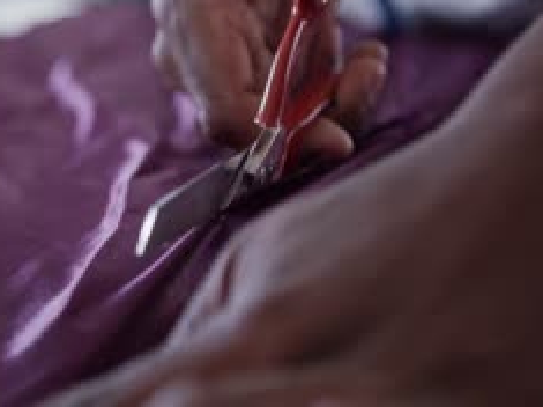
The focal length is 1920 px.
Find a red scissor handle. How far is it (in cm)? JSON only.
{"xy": [296, 28], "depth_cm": 90.1}
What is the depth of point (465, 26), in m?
1.252
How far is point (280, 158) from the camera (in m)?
0.875
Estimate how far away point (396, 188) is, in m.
0.664
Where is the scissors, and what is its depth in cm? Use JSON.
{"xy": [273, 107], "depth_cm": 87.0}
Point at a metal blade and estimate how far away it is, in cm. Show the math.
Position in the image: (186, 206)
Opposite edges: (135, 250), (243, 153)
Apparent size = sqrt((243 - 135)^2 + (250 - 153)^2) = 145 px
Real size ≈ 6.1 cm
Distance from the camera = focal length * real size / apparent size = 1920 * 6.1 / 145 = 80.8 cm
